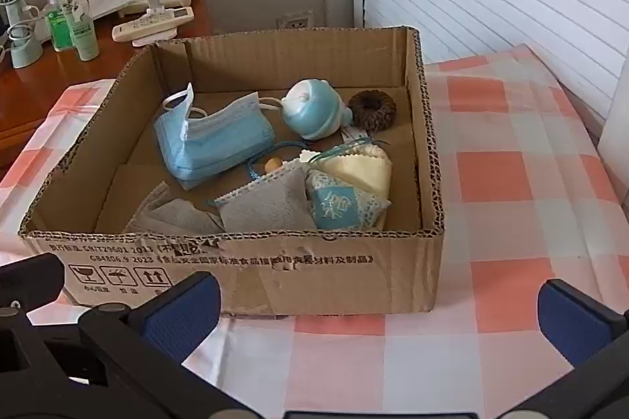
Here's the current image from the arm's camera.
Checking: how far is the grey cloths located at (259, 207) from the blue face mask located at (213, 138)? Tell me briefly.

Best guess: 7.3 cm.

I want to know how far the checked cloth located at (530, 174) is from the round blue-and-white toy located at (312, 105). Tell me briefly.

17.7 cm or so.

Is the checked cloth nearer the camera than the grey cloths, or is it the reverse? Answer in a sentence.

Pretty sure it's the grey cloths.

